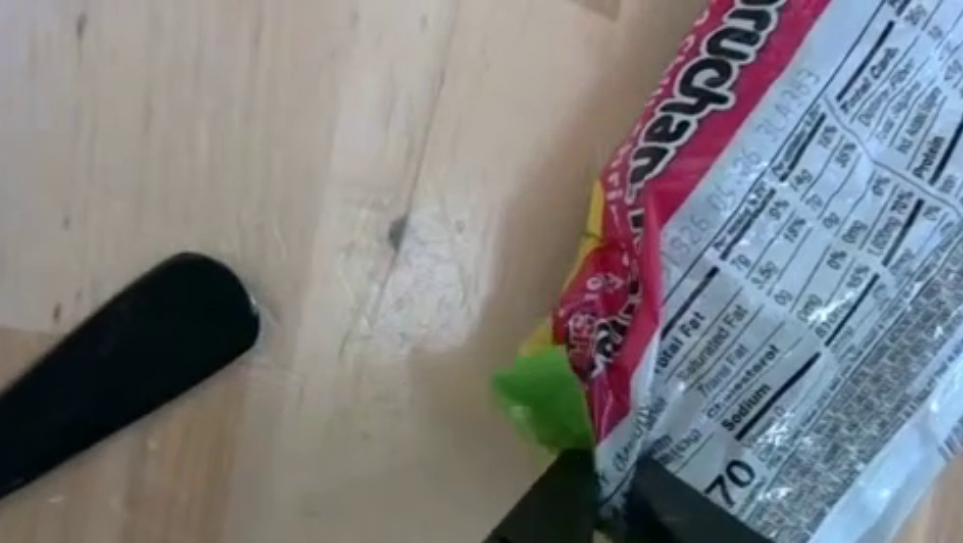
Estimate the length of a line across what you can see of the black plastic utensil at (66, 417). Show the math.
Physical span ≈ 1.2 cm
Edges: (32, 365), (87, 448)
Span in the image = √((87 − 32)² + (448 − 365)²) = 100 px
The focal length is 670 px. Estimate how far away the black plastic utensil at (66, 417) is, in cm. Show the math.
Distance = focal length × physical span / span in the image = 670 × 1.2 / 100 = 8.0 cm
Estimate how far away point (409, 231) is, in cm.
10.5
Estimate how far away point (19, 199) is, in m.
0.082
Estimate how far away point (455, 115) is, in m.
0.107
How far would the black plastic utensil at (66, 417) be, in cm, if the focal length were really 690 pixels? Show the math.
Distance = focal length × physical span / span in the image = 690 × 1.2 / 100 = 8.3 cm
